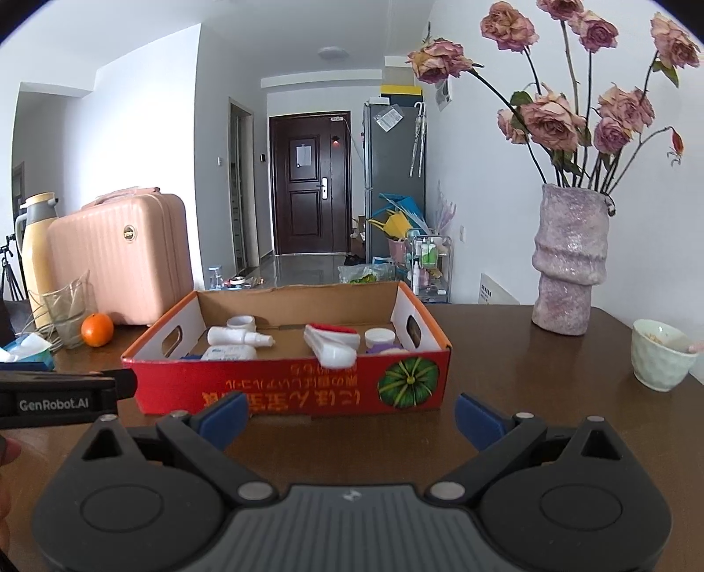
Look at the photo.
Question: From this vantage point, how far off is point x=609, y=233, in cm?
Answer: 54.8 cm.

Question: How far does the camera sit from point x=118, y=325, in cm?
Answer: 52.3 cm.

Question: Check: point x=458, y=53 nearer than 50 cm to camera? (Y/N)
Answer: Y.

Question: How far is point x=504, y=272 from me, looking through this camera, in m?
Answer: 1.207 m.

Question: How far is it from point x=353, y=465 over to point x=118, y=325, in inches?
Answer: 21.5 in.

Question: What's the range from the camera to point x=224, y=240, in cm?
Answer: 317.1 cm.

